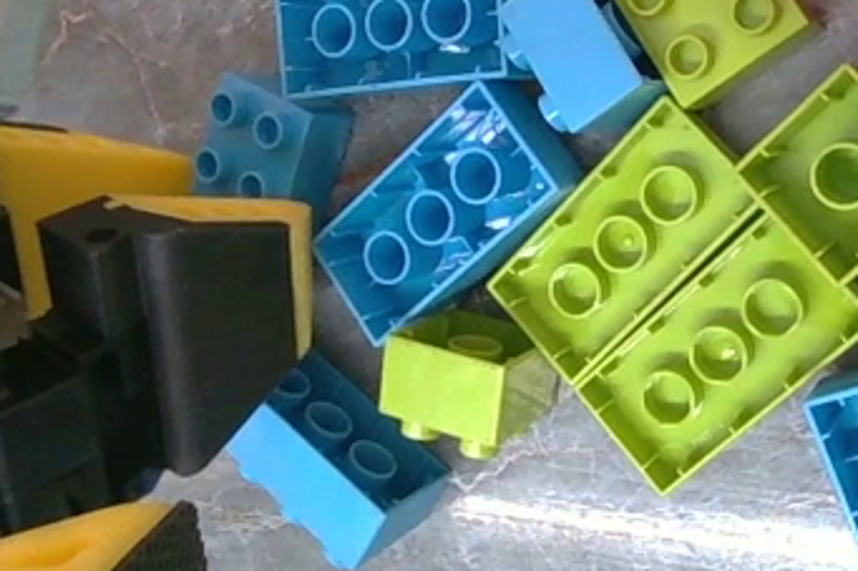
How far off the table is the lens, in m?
0.22m
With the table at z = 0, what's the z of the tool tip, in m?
0.14m
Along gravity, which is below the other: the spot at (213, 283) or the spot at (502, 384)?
the spot at (502, 384)
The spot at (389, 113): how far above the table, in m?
0.00m
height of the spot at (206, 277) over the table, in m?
0.07m
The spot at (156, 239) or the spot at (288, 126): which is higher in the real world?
the spot at (156, 239)
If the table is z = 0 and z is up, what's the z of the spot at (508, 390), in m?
0.02m
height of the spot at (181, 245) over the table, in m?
0.08m
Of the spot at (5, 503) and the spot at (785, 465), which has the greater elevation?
the spot at (5, 503)
